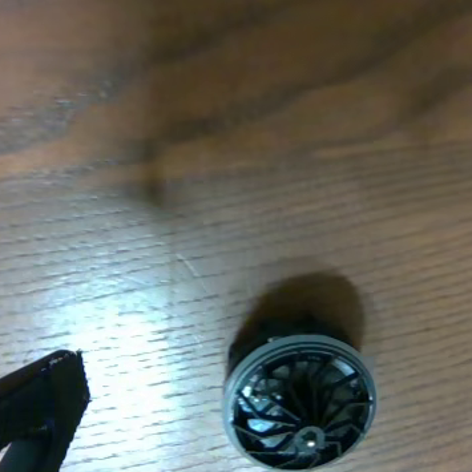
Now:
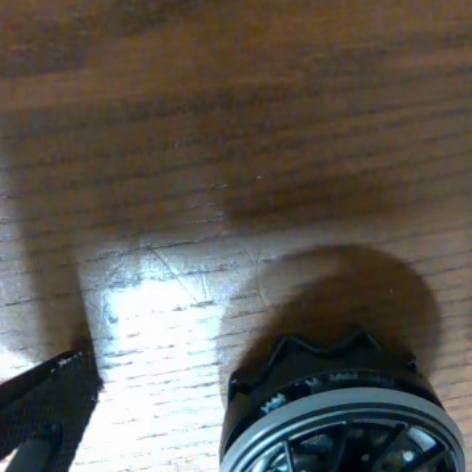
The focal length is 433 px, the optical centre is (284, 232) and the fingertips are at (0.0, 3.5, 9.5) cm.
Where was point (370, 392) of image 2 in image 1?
[312, 340]
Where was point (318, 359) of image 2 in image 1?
[285, 326]
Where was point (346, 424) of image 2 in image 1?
[297, 354]
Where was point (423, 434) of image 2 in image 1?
[343, 363]
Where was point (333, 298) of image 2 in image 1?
[291, 292]
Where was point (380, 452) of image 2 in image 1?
[317, 375]
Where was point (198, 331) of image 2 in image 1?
[209, 315]
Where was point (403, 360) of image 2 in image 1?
[338, 332]
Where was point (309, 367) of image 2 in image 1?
[279, 331]
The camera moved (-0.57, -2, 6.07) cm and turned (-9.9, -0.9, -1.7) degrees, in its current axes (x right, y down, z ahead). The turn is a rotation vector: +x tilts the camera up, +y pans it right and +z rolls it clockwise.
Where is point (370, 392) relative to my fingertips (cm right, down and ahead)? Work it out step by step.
In image 1: (312, 340)
Lens distortion: small
With the camera's turn undone = (312, 340) rotated by (9.9, 0.9, 1.7) degrees = (316, 264)
Shift in y = 264 − 392 = -128 px
Pixels from centre = 264 − 232 = 32 px
Depth = (focal length × move down − pixels from centre × move ahead) ÷ shift = (433 × (-2) − 32 × 6.07) ÷ (-128) = (-866 − 194.24) ÷ (-128) = -1060.24 ÷ (-128) = 8.3 cm
Right of the camera = (x − centre x) × depth ÷ focal length = (370 − 284) × 8.3 ÷ 433 = 1.6 cm
Down from the camera = (y − centre y) × depth ÷ focal length = (392 − 232) × 8.3 ÷ 433 = 3.1 cm
Offset = (right, down, depth) − fingertips = (1.6, 3.1, 8.3) − (0.0, 3.5, 9.5) = (1.6, -0.4, -1.2) cm
Between the fingers? yes
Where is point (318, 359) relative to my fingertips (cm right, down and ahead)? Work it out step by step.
In image 1: (285, 326)
Lens distortion: small
With the camera's turn undone = (285, 326) rotated by (9.9, 0.9, 1.7) degrees = (290, 250)
Shift in y = 250 − 359 = -109 px
Pixels from centre = 250 − 232 = 18 px
Depth = (focal length × move down − pixels from centre × move ahead) ÷ shift = (433 × (-2) − 18 × 6.07) ÷ (-109) = (-866 − 109.26) ÷ (-109) = -975.26 ÷ (-109) = 8.9 cm
Right of the camera = (x − centre x) × depth ÷ focal length = (318 − 284) × 8.9 ÷ 433 = 0.7 cm
Down from the camera = (y − centre y) × depth ÷ focal length = (359 − 232) × 8.9 ÷ 433 = 2.6 cm
Offset = (right, down, depth) − fingertips = (0.7, 2.6, 8.9) − (0.0, 3.5, 9.5) = (0.7, -0.9, -0.6) cm
Between the fingers? yes
